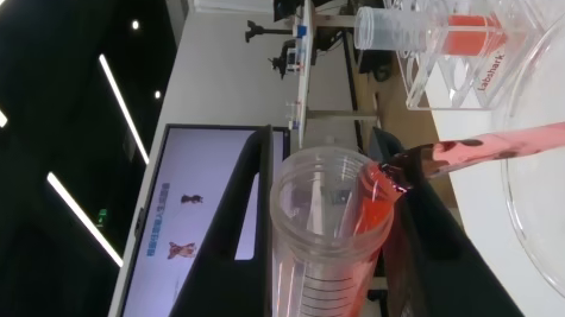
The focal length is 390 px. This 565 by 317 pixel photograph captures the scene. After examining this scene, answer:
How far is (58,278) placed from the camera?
13.512 feet

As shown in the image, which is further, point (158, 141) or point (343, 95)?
point (343, 95)

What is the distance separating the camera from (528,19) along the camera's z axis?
10.86 inches

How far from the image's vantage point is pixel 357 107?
4309mm

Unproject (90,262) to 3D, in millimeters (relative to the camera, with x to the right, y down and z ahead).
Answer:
(-2236, 1225, 4518)

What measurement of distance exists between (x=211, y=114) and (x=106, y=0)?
2370mm

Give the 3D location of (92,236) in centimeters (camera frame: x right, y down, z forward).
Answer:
(-223.6, 92.4, 454.8)

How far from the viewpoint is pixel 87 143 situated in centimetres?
453.5

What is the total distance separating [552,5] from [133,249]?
119.99 inches

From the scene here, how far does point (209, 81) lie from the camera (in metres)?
4.042

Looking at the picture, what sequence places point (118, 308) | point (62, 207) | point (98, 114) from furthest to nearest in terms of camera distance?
point (98, 114), point (62, 207), point (118, 308)

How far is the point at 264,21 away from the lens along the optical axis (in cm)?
454.6

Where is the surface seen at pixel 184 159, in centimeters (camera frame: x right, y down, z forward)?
(-84.5, 1.1, 336.0)

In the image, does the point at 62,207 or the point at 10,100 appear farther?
the point at 62,207

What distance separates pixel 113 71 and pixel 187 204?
8.972ft

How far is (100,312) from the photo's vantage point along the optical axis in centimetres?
460.4

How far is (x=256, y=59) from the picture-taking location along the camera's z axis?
4233mm

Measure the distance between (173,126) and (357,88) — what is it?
205.9cm

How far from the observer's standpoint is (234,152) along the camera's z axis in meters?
3.440

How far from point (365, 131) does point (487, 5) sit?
142.10 inches

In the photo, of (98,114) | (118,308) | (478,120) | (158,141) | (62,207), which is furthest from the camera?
(98,114)

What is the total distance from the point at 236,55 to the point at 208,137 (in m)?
1.212

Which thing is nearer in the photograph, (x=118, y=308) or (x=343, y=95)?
(x=118, y=308)
